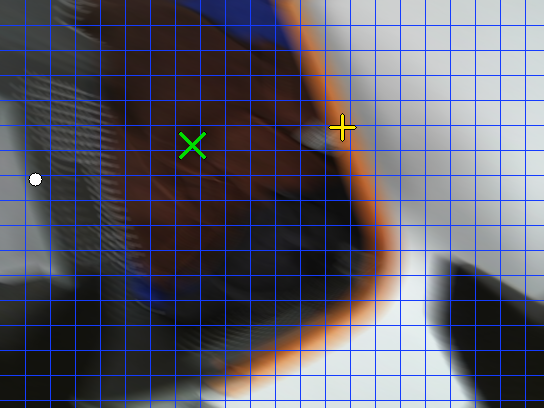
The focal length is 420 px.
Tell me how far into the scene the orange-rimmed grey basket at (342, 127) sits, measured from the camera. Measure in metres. 0.233
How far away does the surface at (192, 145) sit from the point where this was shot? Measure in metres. 0.374
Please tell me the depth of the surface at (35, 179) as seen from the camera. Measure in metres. 0.365
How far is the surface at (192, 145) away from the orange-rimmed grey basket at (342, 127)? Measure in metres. 0.178
